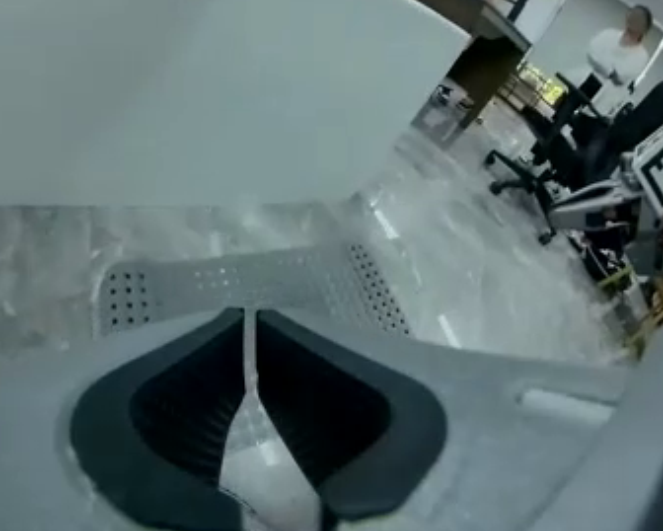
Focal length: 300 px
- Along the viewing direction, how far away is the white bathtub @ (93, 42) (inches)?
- That's 8.6 inches.
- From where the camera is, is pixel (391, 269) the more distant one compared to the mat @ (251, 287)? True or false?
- true
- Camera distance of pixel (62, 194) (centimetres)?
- 41.8 centimetres.
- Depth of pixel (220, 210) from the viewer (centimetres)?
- Around 66.5 centimetres.
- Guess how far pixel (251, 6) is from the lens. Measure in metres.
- Pixel (251, 6) sits about 0.284 metres away.
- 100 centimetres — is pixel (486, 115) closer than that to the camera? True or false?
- false
